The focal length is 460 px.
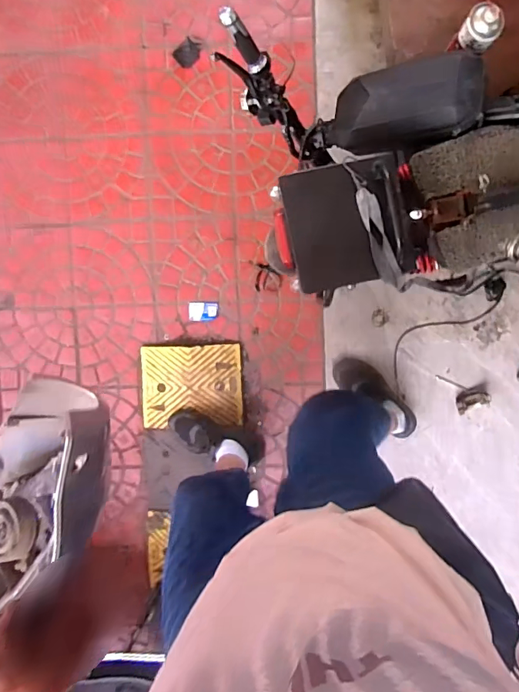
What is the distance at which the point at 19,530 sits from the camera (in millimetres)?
624

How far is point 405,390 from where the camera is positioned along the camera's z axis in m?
1.352

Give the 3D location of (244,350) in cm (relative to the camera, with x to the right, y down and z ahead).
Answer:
(-3.8, 0.8, 138.0)

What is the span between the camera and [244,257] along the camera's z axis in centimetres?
134.0

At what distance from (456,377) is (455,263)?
2.167ft

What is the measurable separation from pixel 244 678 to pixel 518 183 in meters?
0.800

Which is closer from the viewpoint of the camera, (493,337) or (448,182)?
(448,182)

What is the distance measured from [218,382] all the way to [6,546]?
80.2 centimetres

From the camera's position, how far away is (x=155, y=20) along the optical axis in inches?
51.09

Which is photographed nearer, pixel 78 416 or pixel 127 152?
pixel 78 416

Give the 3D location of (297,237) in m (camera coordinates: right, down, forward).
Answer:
(0.061, -0.173, 0.711)

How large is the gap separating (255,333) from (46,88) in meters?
0.949

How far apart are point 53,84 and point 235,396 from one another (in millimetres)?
1064

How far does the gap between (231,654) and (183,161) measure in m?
1.238

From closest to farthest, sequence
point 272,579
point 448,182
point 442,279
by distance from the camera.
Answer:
point 272,579, point 448,182, point 442,279

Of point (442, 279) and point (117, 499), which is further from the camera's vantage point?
point (117, 499)

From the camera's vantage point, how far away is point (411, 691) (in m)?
0.250

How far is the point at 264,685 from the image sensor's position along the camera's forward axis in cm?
32.5

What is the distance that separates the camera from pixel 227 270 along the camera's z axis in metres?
1.358

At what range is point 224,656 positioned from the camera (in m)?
0.355

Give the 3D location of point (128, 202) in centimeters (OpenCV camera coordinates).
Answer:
(-37.9, -42.7, 137.4)

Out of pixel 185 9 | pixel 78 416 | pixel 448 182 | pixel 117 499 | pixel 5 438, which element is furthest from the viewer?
pixel 117 499

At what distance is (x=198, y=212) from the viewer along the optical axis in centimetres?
133.6
